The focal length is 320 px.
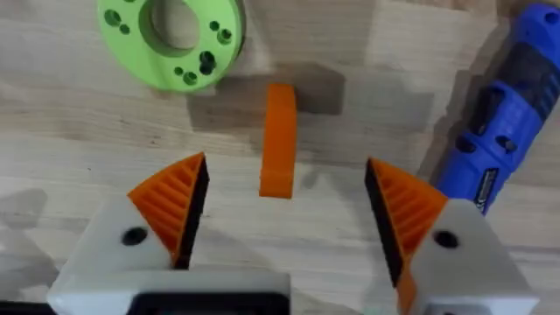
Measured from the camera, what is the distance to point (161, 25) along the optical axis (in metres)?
0.215

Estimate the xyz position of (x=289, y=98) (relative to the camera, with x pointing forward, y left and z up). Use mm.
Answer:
(220, -4, 37)

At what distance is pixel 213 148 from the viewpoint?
0.890ft

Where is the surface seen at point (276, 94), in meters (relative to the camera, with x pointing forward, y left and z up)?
(0.225, 0.006, 0.041)

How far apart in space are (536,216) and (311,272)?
238 mm

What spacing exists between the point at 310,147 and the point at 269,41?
0.094 metres

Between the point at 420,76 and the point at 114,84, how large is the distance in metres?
0.230

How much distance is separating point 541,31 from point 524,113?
0.173 ft

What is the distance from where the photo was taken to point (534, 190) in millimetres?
302

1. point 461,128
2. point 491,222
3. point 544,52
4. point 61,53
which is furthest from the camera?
point 491,222

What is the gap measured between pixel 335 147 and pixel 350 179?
0.127 ft

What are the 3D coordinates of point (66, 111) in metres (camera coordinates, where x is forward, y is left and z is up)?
(0.251, 0.171, 0.032)

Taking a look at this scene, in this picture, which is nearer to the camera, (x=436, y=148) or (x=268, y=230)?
(x=436, y=148)

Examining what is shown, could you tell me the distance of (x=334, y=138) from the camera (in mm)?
268

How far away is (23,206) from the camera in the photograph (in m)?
0.303

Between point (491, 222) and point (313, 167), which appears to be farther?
point (491, 222)

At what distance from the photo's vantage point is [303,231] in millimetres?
327

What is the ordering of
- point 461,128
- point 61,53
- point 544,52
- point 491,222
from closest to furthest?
1. point 544,52
2. point 61,53
3. point 461,128
4. point 491,222

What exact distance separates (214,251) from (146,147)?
0.451ft

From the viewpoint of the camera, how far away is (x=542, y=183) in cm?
29.8

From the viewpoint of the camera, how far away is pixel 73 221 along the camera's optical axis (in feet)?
1.033

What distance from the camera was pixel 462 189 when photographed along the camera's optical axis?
249 mm
